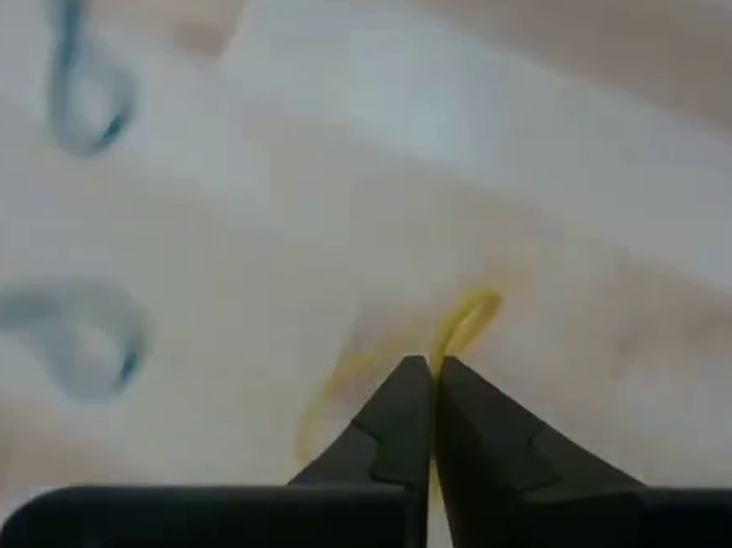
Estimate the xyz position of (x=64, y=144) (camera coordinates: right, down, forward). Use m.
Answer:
(-0.106, -0.046, 0.193)

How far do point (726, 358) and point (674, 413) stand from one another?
0.077 ft

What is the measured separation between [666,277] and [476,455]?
0.414 feet

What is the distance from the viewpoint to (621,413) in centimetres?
16.8

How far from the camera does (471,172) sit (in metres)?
0.176

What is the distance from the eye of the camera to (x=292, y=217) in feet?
0.599

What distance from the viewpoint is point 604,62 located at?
17.1 centimetres

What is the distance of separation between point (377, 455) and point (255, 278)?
126mm

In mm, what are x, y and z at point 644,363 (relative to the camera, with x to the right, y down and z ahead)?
(88, 28, 168)

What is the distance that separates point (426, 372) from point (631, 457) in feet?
0.359

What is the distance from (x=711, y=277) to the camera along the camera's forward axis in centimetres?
16.5

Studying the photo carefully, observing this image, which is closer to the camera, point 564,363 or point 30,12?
point 564,363

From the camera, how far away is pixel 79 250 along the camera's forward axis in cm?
19.2

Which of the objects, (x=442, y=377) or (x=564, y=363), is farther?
(x=564, y=363)

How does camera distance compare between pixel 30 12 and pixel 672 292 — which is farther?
pixel 30 12

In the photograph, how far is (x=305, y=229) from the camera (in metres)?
0.182

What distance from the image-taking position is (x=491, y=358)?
6.84 inches

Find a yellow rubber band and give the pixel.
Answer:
[461,323]
